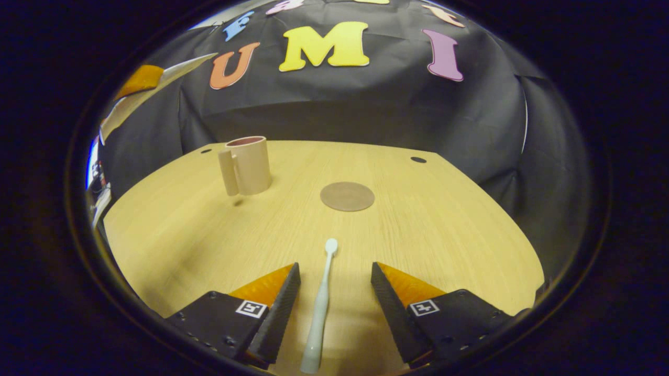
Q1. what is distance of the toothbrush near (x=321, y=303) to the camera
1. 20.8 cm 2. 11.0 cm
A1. 2

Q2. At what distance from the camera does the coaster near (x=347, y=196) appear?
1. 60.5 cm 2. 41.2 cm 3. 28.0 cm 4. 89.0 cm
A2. 3

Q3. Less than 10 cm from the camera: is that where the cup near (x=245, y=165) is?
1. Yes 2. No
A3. 2

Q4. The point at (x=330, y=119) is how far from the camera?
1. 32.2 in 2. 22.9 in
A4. 2

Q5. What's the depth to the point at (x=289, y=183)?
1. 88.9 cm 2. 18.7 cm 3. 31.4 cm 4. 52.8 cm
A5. 3

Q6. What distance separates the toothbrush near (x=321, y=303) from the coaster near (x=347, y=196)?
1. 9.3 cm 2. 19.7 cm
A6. 2

